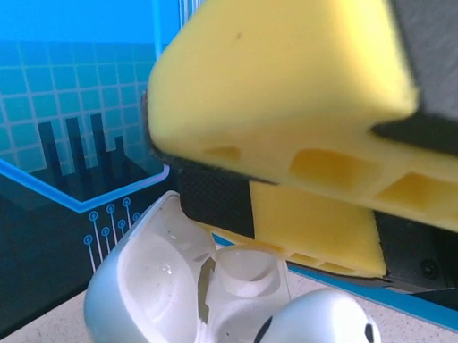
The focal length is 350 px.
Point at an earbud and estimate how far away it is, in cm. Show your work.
Pixel: (323, 335)
Endpoints: (254, 340), (378, 334)
Size in pixels = sqrt((378 - 254)**2 + (340 - 334)**2) = 124 px
True size ~ 1.9 cm
Distance = focal length * true size / size in pixels = 350 * 1.9 / 124 = 5.4 cm
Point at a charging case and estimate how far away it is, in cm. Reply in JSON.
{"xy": [173, 304], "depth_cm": 6.0}
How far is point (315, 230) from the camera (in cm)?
9.8
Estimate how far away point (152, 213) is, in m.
0.072
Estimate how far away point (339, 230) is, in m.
0.099
